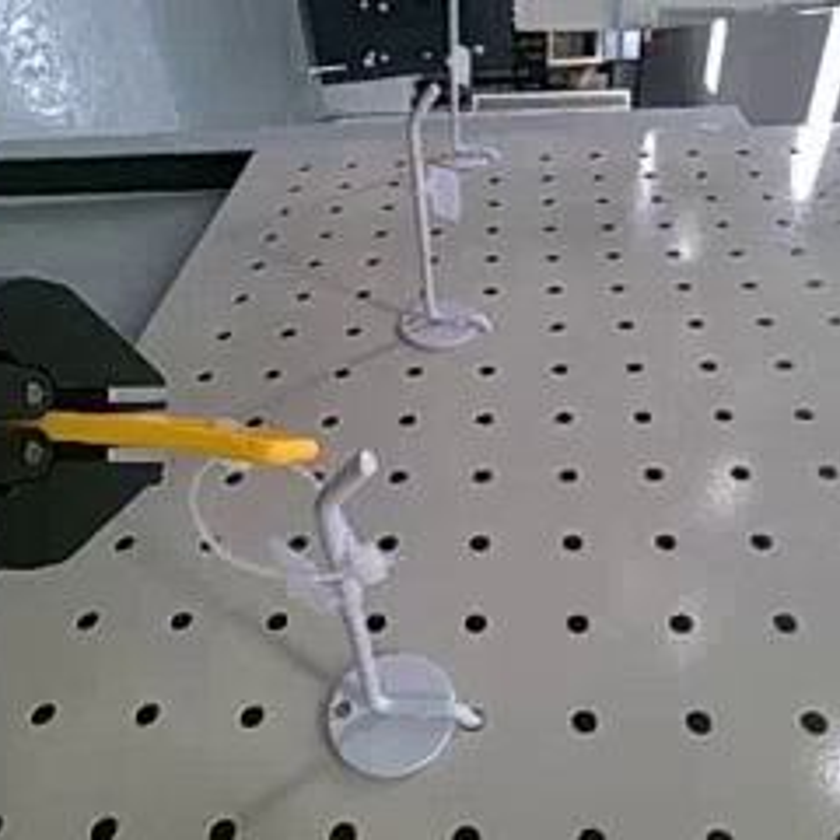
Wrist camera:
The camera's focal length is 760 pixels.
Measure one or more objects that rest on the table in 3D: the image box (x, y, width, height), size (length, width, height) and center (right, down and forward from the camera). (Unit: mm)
- white metal hook stand: [315, 452, 168, 325]; [32, 29, 74]; [-10, 51, 171] mm

